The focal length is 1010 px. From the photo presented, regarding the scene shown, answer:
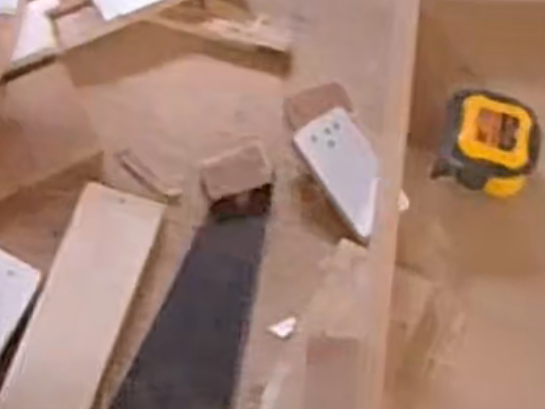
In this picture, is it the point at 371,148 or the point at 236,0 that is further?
the point at 236,0

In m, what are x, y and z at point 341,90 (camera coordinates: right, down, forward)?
(0.058, -0.095, 0.841)

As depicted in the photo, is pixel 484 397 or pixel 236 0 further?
pixel 236 0

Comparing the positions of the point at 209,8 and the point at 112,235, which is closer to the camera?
the point at 112,235

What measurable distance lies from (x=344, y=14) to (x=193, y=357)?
32.4cm

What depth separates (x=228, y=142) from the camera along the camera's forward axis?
0.825 metres

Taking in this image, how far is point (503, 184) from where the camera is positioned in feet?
2.615

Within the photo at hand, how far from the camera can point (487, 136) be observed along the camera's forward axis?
2.626 ft

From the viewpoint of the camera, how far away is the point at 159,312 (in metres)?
0.777

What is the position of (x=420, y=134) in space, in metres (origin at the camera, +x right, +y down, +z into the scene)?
(0.120, -0.057, 0.823)

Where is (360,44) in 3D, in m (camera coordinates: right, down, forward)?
(0.075, -0.136, 0.859)

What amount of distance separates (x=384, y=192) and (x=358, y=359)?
13.5 cm

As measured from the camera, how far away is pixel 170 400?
758 mm

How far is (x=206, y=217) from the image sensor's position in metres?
0.807

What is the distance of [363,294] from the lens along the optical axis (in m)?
0.767

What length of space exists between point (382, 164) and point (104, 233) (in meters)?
0.225

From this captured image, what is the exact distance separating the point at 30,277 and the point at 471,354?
34.3cm

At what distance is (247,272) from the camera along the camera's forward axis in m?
0.789

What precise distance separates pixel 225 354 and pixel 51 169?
0.660 ft

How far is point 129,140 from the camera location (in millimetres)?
825

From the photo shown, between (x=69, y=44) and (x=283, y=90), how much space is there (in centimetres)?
18.2
